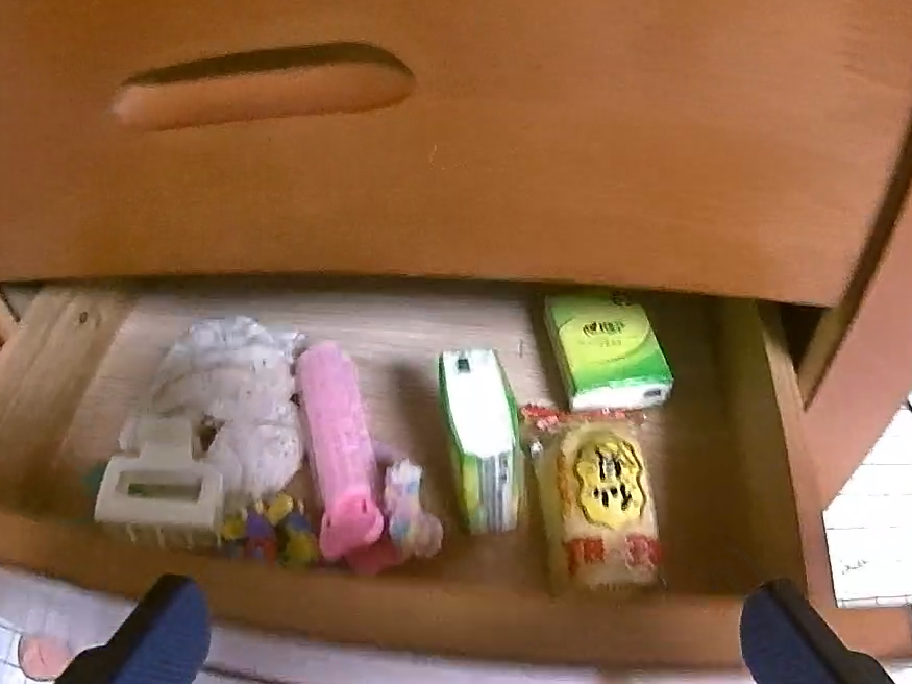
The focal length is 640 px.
Operator: If the robot turned its wrist camera as little as possible so that the white clip ended up dead centre, would it turn left or right?
Robot: left
Operator: If the arm carries something sideways from the white clip to the green tissue pack located at (606, 351), which direction does it move across the picture, right or left?
Robot: right
